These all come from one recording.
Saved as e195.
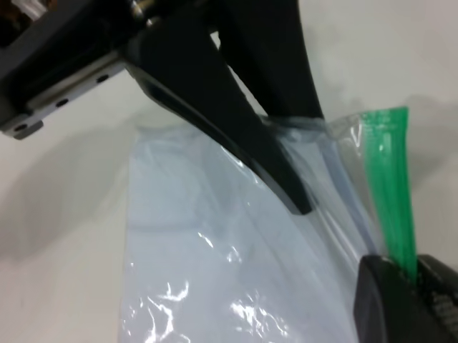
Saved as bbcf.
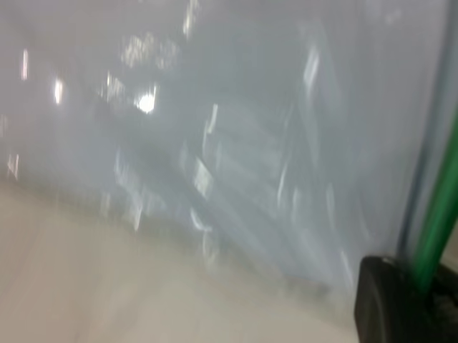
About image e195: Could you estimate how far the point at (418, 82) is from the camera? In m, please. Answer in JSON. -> {"result_m": 0.276}
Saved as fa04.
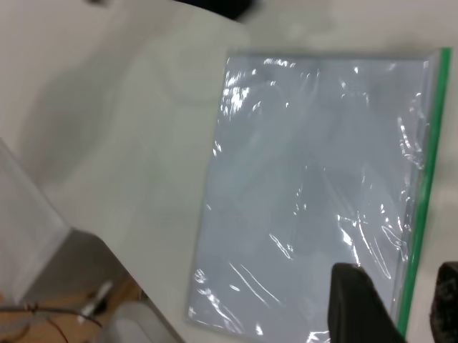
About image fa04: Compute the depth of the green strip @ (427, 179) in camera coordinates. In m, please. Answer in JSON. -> {"result_m": 0.421}
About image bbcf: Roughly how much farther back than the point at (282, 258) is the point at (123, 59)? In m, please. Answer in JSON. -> {"result_m": 0.026}
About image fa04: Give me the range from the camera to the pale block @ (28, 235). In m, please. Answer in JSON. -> {"result_m": 0.627}
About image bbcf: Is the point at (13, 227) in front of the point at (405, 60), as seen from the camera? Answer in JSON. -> {"result": false}
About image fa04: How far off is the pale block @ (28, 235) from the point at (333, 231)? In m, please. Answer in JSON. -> {"result_m": 0.430}
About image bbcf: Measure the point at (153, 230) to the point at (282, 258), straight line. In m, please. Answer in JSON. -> {"result_m": 0.053}
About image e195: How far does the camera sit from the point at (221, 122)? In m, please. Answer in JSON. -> {"result_m": 0.139}
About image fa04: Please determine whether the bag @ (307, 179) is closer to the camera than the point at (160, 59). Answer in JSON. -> {"result": true}
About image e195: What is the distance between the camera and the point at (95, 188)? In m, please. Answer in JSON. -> {"result_m": 0.381}
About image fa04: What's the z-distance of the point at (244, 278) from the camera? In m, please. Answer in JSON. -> {"result_m": 0.493}
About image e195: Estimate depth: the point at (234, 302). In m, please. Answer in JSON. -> {"result_m": 0.269}
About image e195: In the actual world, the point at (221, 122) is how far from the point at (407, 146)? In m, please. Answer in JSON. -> {"result_m": 0.165}
